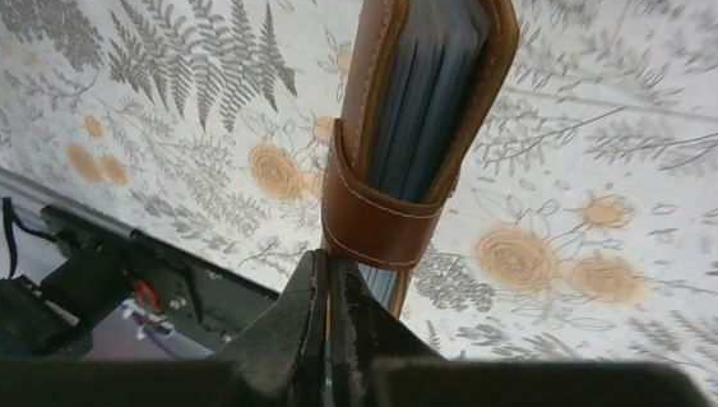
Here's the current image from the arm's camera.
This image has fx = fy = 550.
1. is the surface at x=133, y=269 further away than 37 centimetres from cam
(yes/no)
Yes
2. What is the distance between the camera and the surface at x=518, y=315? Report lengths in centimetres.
30.3 centimetres
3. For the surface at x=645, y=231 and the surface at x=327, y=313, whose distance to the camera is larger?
The surface at x=645, y=231
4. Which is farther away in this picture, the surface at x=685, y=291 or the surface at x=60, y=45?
The surface at x=60, y=45
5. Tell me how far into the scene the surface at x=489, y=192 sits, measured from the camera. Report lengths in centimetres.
26.5 centimetres
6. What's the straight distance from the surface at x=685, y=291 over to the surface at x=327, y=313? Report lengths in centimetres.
20.6 centimetres
